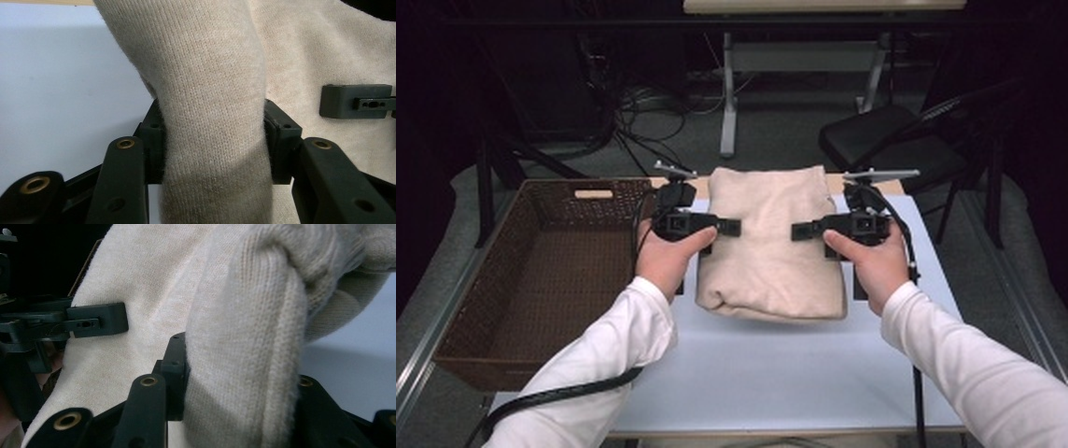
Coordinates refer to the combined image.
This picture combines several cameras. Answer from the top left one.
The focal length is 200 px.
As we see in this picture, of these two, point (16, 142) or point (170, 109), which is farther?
point (16, 142)

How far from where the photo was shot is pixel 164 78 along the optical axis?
0.247ft

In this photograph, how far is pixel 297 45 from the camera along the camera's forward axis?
14.4 centimetres

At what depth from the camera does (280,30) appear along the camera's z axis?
14.4 cm

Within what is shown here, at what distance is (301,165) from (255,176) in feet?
0.057

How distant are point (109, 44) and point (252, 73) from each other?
0.284 metres

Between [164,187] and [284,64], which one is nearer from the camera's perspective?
[164,187]

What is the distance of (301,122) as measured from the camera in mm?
136

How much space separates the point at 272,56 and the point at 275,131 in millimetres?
78

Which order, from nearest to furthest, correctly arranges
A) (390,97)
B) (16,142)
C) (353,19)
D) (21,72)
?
(390,97) → (353,19) → (16,142) → (21,72)

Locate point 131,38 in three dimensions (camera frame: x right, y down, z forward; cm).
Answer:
(-2.5, -2.7, 7.5)

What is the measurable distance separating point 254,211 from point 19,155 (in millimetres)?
242

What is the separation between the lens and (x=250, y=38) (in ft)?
0.278

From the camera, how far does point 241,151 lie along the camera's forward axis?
0.075 meters

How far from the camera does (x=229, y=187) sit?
0.073 meters

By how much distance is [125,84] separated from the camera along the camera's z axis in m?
0.293

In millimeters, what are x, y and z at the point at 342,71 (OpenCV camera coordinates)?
(103, -29, 144)

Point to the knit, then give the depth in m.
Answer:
[212, 122], 0.074 m
